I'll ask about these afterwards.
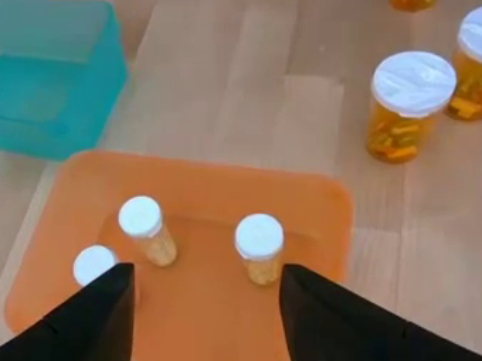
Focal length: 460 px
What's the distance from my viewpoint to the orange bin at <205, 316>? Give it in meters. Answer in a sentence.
From where the picture was taken, the orange bin at <205, 316> is about 0.307 metres away.
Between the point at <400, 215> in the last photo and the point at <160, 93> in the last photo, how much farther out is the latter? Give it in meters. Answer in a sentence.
The extra depth of the point at <160, 93> in the last photo over the point at <400, 215> in the last photo is 0.078 metres.
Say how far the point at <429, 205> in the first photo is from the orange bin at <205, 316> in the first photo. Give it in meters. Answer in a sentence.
The direct distance between the point at <429, 205> in the first photo and the orange bin at <205, 316> in the first photo works out to 0.169 metres.
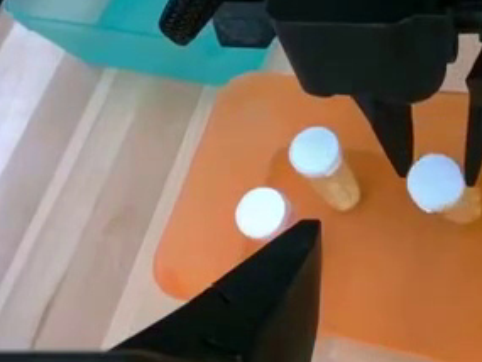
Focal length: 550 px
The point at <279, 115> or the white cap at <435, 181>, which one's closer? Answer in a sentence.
Comparing how far the white cap at <435, 181> and the point at <279, 115> are from the camera, the nearer is the white cap at <435, 181>.
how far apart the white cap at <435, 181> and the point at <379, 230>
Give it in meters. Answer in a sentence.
The direct distance between the white cap at <435, 181> and the point at <379, 230> works out to 0.075 metres.
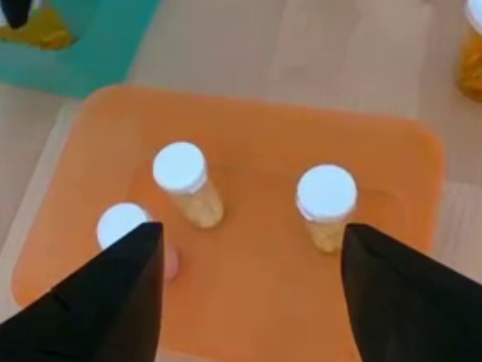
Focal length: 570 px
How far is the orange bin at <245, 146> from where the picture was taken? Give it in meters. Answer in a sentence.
The camera is separated from the orange bin at <245, 146> by 0.322 metres.
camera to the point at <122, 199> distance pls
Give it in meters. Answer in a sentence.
The distance from the camera to the point at <122, 199> is 0.353 metres.
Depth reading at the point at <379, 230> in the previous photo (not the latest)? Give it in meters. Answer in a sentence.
The range from the camera to the point at <379, 230> in the previous photo (not the latest) is 0.315 metres.
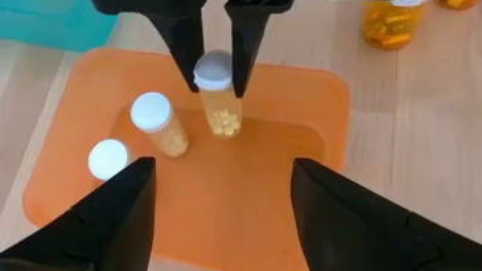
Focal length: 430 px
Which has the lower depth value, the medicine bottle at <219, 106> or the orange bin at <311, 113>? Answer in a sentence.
Out of the medicine bottle at <219, 106> and the orange bin at <311, 113>, closest to the camera is the medicine bottle.
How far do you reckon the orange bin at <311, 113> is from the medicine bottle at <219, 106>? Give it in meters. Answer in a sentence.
The direct distance between the orange bin at <311, 113> and the medicine bottle at <219, 106> works out to 0.077 metres.
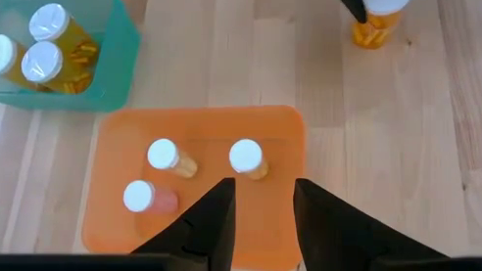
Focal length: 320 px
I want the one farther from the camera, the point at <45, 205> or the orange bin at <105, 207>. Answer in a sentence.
Seen from the camera, of the point at <45, 205> and the orange bin at <105, 207> the further one is the point at <45, 205>.
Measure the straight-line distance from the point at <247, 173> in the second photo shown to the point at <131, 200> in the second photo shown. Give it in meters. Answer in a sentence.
The point at <131, 200> in the second photo shown lies at a distance from the point at <247, 173> in the second photo shown of about 0.094 metres.
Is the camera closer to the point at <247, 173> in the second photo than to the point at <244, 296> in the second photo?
nope
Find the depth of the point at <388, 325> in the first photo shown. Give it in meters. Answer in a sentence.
Seen from the camera, the point at <388, 325> in the first photo shown lies at a depth of 0.078 metres.
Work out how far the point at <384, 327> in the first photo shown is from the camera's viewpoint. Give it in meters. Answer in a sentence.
From the lens, the point at <384, 327> in the first photo shown is about 0.077 metres away.
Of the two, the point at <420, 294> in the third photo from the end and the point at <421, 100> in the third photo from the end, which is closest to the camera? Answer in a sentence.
Of the point at <420, 294> in the third photo from the end and the point at <421, 100> in the third photo from the end, the lower depth value goes to the point at <420, 294> in the third photo from the end.
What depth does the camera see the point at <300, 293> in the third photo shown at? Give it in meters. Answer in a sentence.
The camera sees the point at <300, 293> in the third photo shown at a depth of 0.311 metres.
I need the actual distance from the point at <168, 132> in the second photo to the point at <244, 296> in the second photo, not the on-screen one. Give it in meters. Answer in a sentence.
The point at <244, 296> in the second photo lies at a distance from the point at <168, 132> in the second photo of about 0.342 metres.
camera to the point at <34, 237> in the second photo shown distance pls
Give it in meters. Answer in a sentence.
The distance between the lens and the point at <34, 237> in the second photo shown is 0.420 metres.
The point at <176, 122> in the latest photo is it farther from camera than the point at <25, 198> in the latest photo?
nope
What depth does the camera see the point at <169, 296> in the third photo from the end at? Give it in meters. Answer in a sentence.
The distance from the camera to the point at <169, 296> in the third photo from the end comes out to 0.321 metres.
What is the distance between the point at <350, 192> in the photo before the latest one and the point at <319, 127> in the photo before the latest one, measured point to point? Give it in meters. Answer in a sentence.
The vector from the point at <350, 192> in the photo before the latest one to the point at <319, 127> in the photo before the latest one has a length of 0.237 metres.
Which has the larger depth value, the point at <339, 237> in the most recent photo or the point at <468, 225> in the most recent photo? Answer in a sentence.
Of the point at <339, 237> in the most recent photo and the point at <468, 225> in the most recent photo, the more distant from the viewpoint is the point at <468, 225> in the most recent photo.
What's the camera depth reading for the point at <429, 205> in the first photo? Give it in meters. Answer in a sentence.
The depth at the point at <429, 205> in the first photo is 0.336 metres.
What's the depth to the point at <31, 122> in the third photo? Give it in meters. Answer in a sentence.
The point at <31, 122> in the third photo is at a depth of 0.392 metres.
